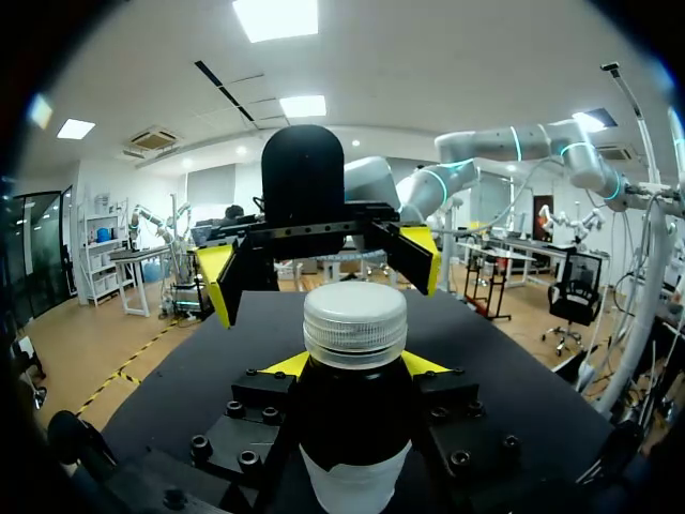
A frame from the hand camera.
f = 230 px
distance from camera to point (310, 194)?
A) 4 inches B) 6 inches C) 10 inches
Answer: B
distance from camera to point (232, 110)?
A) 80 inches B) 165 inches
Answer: A
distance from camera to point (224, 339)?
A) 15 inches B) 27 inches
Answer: A
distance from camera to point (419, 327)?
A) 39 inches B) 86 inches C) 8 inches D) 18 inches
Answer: D
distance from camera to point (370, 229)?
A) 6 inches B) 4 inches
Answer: A
